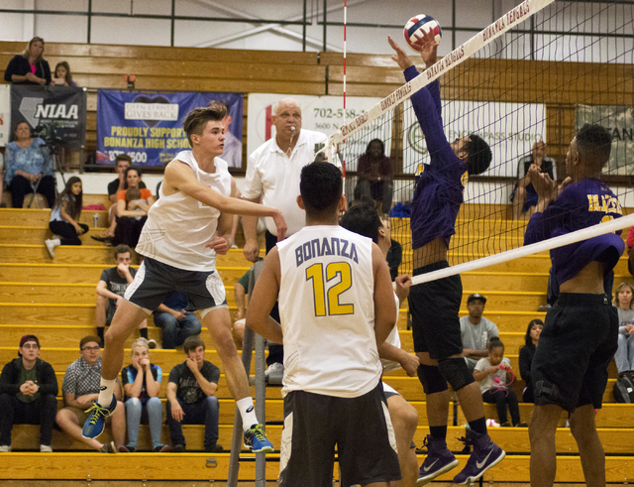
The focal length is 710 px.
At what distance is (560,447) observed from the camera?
312 inches

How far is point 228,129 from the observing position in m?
12.7

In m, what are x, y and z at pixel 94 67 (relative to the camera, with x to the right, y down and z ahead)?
(-4.59, -3.62, 14.62)

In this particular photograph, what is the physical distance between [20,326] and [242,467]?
3.70 metres

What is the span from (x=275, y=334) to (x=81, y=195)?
877 cm

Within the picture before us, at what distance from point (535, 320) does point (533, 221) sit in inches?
171

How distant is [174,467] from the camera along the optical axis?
23.5 ft

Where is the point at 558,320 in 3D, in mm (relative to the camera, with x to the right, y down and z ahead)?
(1424, 456, 4184)

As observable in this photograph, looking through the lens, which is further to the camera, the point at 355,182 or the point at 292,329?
the point at 355,182

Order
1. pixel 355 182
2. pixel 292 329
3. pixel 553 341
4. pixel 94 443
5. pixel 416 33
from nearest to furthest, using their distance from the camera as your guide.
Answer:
pixel 292 329 → pixel 553 341 → pixel 416 33 → pixel 94 443 → pixel 355 182

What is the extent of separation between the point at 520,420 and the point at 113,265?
246 inches

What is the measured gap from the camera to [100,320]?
29.3 feet

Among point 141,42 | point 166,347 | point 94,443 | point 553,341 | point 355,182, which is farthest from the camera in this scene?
point 141,42

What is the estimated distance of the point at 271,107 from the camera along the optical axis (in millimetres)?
13375

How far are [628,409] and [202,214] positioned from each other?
6027mm

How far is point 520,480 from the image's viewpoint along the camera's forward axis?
728cm

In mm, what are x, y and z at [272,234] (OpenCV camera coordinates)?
(-345, -70, 5543)

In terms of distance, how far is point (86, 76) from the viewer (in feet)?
47.8

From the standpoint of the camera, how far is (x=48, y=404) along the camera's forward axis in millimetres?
7422

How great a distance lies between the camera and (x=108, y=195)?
496 inches

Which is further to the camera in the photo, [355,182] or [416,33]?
[355,182]

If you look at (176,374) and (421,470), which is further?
(176,374)

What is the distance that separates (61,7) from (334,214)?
1501 cm
